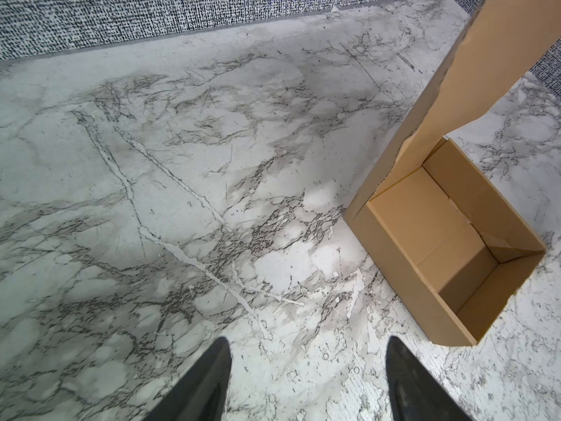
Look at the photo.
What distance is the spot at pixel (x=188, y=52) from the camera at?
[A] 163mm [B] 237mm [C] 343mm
C

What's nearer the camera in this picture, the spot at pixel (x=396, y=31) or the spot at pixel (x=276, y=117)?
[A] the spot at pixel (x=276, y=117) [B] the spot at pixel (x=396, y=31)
A

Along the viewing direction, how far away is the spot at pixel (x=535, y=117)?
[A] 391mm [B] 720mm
A

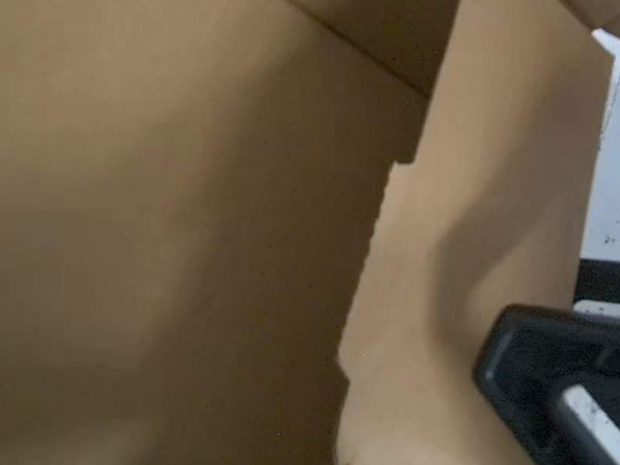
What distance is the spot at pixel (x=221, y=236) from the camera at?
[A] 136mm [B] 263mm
A

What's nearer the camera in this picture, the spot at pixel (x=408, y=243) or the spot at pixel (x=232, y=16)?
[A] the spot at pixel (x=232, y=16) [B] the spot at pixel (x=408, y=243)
B

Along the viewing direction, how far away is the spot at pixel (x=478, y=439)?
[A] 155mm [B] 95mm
B

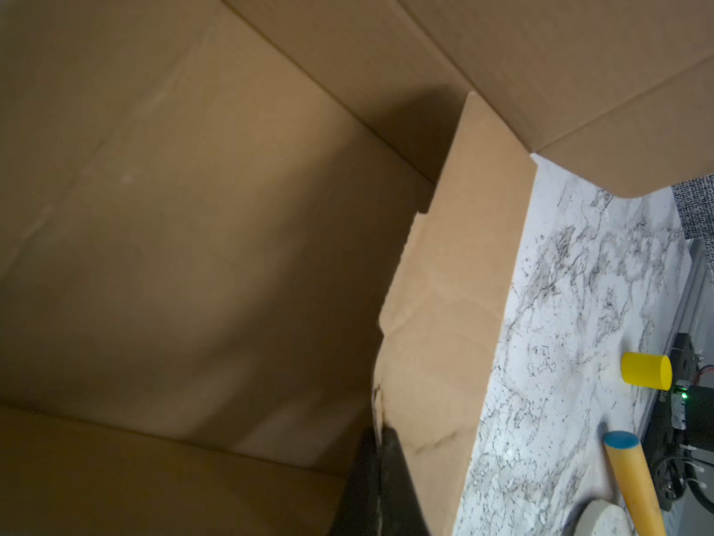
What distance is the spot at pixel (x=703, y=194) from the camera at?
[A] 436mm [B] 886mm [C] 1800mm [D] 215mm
A

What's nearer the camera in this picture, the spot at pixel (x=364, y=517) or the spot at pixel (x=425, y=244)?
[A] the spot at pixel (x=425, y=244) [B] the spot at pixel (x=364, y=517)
B

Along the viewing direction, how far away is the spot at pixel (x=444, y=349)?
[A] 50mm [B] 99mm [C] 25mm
B

